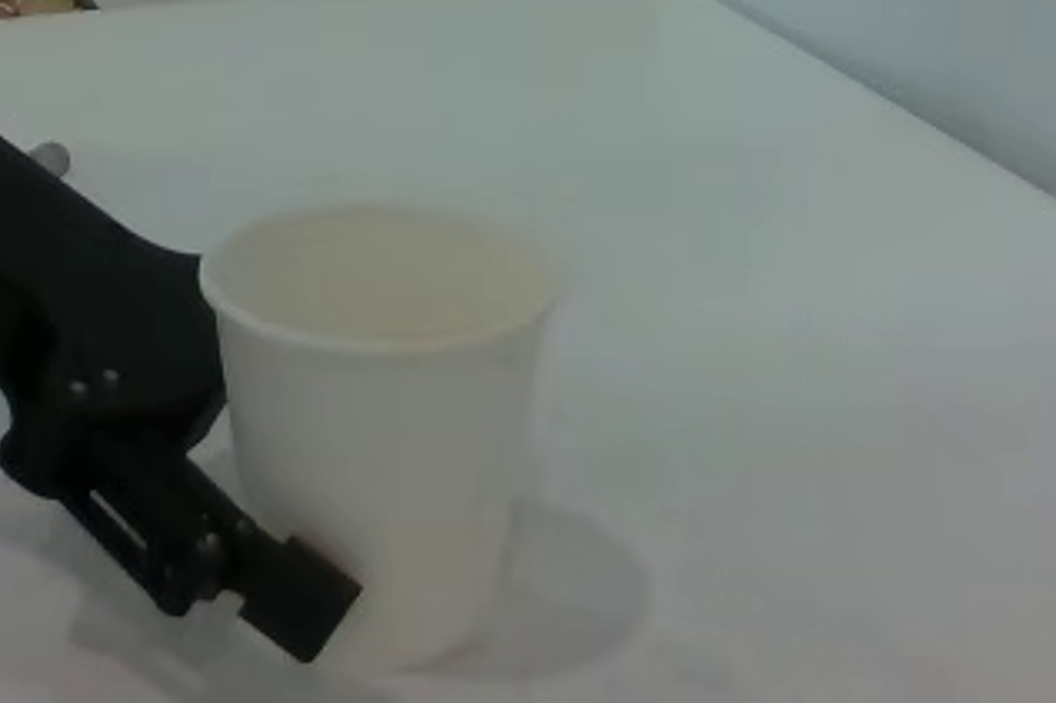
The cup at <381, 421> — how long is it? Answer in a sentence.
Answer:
At full length, the cup at <381, 421> measures close to 9.2 centimeters.
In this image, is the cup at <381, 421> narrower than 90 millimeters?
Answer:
Yep.
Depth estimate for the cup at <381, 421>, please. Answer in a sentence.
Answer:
The distance from the camera to the cup at <381, 421> is 37.1 centimeters.
